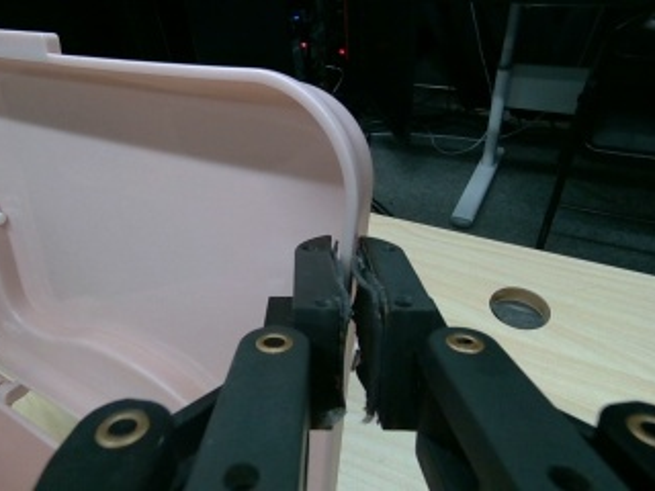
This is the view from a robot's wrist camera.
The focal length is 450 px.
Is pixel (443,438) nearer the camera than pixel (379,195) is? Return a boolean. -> true
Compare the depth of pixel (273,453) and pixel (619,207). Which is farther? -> pixel (619,207)
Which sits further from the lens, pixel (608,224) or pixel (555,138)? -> pixel (555,138)
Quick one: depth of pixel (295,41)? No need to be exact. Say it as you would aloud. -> five feet
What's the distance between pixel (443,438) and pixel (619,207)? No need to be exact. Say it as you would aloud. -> six feet
